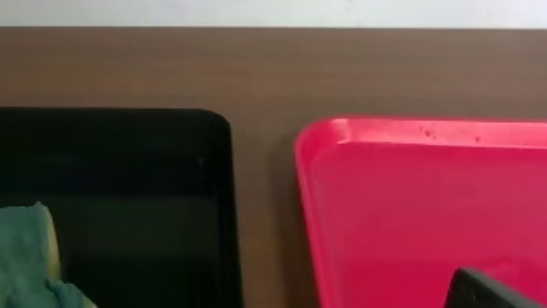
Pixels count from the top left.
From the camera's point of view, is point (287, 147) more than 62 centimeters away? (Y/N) N.
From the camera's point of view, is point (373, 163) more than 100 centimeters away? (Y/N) N.
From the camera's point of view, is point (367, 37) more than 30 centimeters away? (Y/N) Y.
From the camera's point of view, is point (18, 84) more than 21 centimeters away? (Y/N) Y.
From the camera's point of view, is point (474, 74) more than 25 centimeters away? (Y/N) Y.
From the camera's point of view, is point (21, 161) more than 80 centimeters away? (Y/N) N.
